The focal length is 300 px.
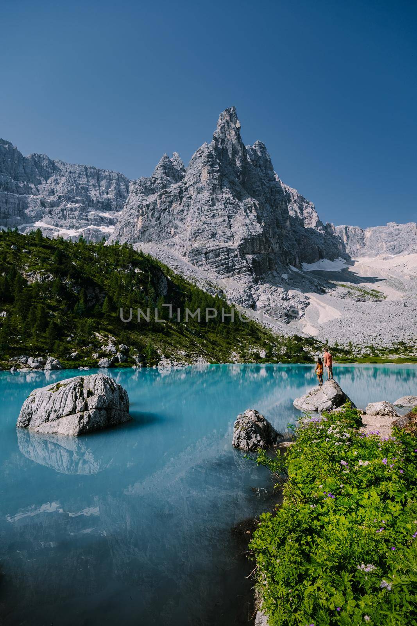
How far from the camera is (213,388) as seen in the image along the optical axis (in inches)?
1745

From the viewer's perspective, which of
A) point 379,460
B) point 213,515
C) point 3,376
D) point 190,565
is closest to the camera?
point 379,460

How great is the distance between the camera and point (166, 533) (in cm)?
977

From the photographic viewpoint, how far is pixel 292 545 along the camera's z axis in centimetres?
461

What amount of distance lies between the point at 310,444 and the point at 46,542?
8.92 meters

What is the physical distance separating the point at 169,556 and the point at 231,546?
187cm

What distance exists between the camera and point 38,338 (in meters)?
76.4

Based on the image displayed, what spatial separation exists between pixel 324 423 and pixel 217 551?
212 inches

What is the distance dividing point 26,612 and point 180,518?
16.2 feet

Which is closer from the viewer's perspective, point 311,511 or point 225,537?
point 311,511

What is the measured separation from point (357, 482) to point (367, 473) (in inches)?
13.8

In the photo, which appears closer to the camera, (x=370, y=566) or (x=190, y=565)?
(x=370, y=566)

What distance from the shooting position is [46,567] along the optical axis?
827 centimetres

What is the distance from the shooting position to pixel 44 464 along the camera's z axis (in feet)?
52.0

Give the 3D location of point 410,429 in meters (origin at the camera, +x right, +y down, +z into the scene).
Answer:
(6.77, 3.90, 9.98)

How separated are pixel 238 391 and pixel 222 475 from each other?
1082 inches

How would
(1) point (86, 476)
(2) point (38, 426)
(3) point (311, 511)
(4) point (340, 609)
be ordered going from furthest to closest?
(2) point (38, 426)
(1) point (86, 476)
(3) point (311, 511)
(4) point (340, 609)

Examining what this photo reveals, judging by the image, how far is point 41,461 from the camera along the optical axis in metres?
16.3

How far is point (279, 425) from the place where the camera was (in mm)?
22641

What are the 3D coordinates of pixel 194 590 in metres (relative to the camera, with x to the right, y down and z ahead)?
(-0.35, 6.97, 7.48)

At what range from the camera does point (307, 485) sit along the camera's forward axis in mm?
7078

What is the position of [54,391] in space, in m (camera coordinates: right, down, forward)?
(-11.58, 5.89, 22.38)

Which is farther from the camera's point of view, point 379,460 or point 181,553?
point 181,553
